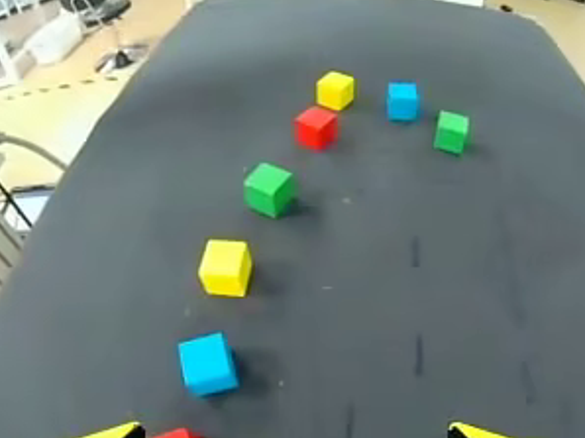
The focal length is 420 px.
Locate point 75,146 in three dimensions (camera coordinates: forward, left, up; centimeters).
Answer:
(178.6, 103.3, 38.2)

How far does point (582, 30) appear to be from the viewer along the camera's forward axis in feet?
7.950

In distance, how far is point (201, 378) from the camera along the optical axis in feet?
0.789

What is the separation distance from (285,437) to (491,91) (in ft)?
1.555

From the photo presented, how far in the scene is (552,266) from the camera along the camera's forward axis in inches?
12.06

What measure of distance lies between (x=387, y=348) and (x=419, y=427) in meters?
0.060

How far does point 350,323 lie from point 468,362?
3.56 inches

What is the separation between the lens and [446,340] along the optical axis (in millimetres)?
274

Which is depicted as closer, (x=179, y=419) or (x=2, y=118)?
(x=179, y=419)

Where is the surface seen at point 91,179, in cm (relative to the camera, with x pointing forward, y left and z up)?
(42.1, 22.1, 5.0)

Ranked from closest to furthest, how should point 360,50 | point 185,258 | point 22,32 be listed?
point 185,258
point 360,50
point 22,32

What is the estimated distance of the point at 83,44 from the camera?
2708 mm

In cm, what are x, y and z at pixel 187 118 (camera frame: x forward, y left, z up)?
(47.2, 12.3, 12.1)

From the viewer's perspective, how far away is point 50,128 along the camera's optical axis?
1.967m

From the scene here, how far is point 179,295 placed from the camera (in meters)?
0.316

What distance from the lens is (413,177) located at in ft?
1.252

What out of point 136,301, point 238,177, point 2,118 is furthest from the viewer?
point 2,118

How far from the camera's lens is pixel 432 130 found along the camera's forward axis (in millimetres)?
429

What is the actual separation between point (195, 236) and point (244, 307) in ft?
0.281

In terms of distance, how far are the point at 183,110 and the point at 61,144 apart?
67.69 inches

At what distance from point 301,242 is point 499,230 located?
6.89 inches

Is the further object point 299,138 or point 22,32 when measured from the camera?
point 22,32

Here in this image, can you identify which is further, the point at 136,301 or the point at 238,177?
the point at 238,177
